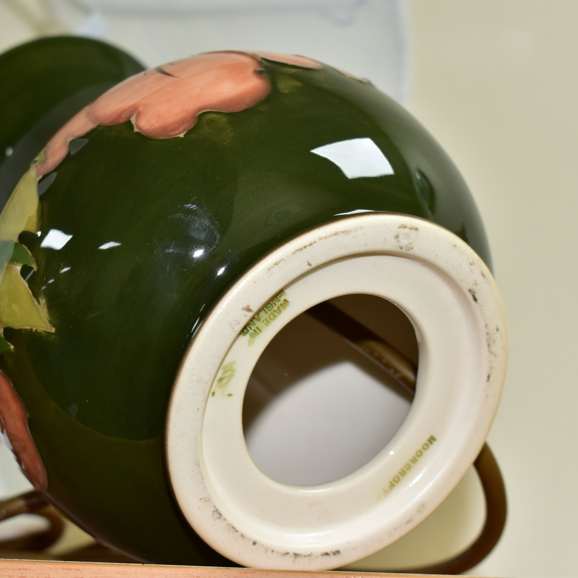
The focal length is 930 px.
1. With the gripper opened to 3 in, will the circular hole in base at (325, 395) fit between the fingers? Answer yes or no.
yes
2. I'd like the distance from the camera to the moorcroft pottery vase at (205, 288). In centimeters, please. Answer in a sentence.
Looking through the camera, the moorcroft pottery vase at (205, 288) is about 26 cm away.
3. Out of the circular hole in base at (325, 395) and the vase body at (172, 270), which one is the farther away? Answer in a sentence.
Of the circular hole in base at (325, 395) and the vase body at (172, 270), the more remote from the camera is the circular hole in base.
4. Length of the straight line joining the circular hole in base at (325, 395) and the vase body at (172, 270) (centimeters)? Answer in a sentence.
In the real scene, the circular hole in base at (325, 395) and the vase body at (172, 270) are separated by 9 cm, point to point.
